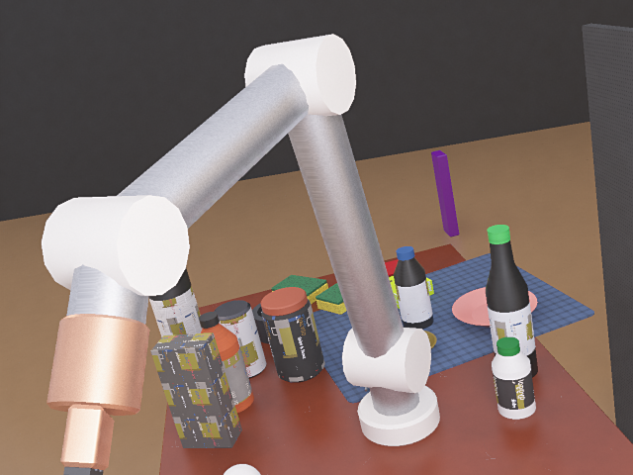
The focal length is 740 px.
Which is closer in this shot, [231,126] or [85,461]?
[85,461]

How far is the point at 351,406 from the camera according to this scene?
1112mm

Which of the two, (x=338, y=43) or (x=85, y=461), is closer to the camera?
(x=85, y=461)

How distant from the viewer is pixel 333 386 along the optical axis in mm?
1174

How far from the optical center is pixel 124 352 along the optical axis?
59.2cm

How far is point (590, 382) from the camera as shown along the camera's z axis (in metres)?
2.074

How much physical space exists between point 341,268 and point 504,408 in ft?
1.016

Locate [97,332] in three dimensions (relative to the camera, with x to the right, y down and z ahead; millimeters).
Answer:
(-174, 76, 587)

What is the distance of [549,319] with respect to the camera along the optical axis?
1221 millimetres

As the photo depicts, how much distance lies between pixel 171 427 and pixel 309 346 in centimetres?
25.0

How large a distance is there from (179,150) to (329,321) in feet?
2.457

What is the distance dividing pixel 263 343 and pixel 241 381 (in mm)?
206

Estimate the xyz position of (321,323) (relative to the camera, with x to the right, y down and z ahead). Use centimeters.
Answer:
(1.0, 16.0, 138.3)

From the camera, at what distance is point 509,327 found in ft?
3.437

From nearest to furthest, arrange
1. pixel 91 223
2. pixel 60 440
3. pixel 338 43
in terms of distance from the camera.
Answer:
pixel 91 223
pixel 338 43
pixel 60 440

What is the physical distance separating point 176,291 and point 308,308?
240 mm

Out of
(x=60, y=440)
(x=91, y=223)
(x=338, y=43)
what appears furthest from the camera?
(x=60, y=440)

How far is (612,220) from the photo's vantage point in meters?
1.577

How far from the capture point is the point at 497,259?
40.54 inches

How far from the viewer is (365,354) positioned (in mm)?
981

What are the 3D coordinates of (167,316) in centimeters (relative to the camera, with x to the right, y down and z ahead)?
(-25.6, 13.5, 126.8)

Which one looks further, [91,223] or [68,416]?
[91,223]

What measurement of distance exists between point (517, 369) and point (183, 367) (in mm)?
458
